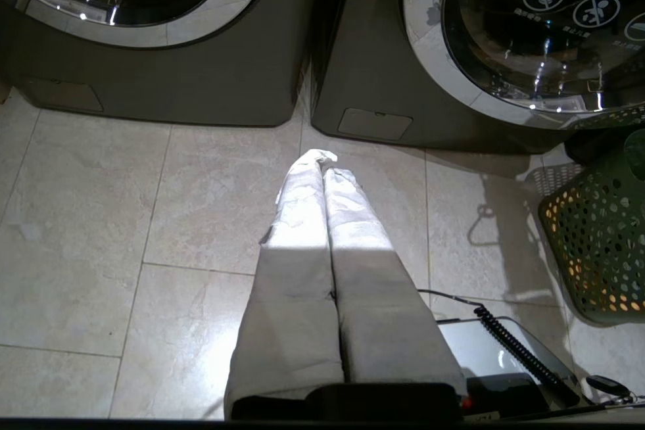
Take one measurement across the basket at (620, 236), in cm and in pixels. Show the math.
True span: about 38.5 cm
Endpoints: (620, 143), (620, 323)
Span in the image = 323 - 143 = 180 px
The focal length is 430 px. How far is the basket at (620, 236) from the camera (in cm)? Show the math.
Depth = focal length * true span / span in the image = 430 * 38.5 / 180 = 92.0 cm
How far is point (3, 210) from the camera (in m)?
1.032
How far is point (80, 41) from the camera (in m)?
0.859
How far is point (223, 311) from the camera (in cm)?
97.5
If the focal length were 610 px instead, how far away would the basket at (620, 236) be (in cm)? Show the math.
Depth = focal length * true span / span in the image = 610 * 38.5 / 180 = 130.5 cm
